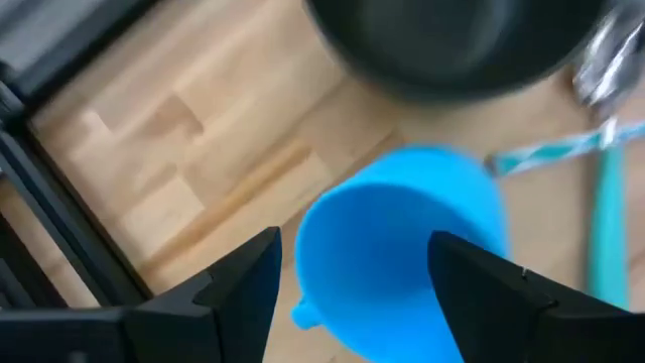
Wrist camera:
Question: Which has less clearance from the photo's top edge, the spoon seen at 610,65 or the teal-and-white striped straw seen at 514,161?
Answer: the spoon

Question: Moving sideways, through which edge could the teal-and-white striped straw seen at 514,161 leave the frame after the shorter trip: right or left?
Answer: right

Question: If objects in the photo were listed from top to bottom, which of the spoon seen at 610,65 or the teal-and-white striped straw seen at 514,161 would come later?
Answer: the teal-and-white striped straw

